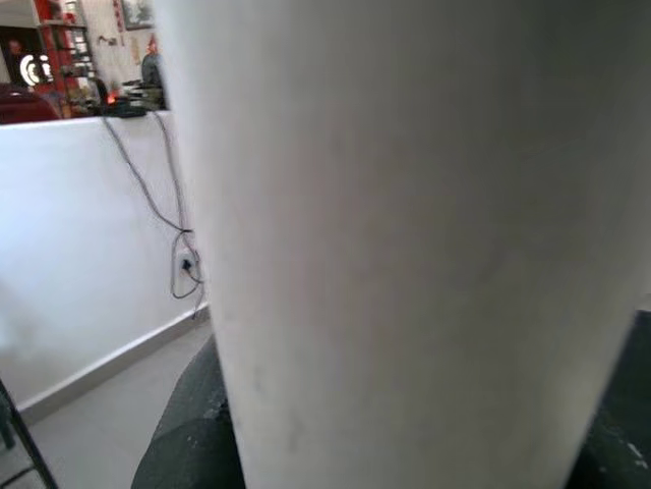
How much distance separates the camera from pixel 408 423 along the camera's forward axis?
0.05 metres

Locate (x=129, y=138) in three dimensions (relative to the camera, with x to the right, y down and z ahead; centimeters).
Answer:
(-55.1, -29.1, 115.8)

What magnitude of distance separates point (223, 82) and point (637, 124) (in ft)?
0.15

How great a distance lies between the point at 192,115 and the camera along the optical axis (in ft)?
0.17

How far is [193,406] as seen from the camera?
6.7 centimetres

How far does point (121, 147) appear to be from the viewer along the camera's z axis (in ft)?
3.76

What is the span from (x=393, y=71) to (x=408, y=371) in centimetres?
3.5

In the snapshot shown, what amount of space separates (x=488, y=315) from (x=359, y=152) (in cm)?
2.4

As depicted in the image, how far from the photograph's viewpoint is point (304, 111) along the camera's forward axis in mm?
44

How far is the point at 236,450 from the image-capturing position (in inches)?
2.57

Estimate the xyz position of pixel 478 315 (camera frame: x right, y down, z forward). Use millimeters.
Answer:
(18, 9, 48)

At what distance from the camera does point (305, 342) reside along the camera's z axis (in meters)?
0.05

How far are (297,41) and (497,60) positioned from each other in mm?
20

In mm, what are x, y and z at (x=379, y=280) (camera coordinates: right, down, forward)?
(6, 5, 48)

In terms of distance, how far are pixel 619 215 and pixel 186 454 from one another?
6.7 cm

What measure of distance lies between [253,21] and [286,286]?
0.097ft

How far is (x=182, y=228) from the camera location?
1.36 metres

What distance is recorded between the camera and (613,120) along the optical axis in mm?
43
